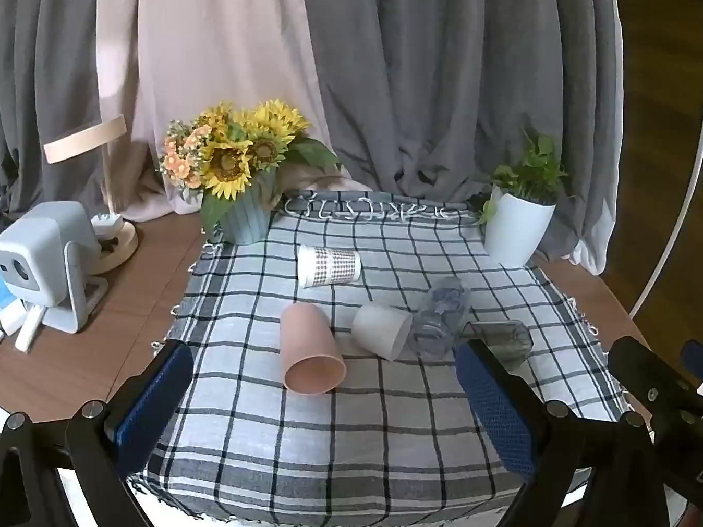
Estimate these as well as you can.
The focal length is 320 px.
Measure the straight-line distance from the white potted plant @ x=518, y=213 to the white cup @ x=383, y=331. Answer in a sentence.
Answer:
It comes to 35.3 cm.
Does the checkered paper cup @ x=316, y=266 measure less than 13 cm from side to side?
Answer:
yes
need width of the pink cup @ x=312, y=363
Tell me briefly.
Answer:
The pink cup @ x=312, y=363: about 6.5 cm.
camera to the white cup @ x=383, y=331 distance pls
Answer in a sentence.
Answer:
I'd say 37.9 cm.
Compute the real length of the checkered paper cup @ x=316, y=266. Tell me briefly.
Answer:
10.1 cm or so.
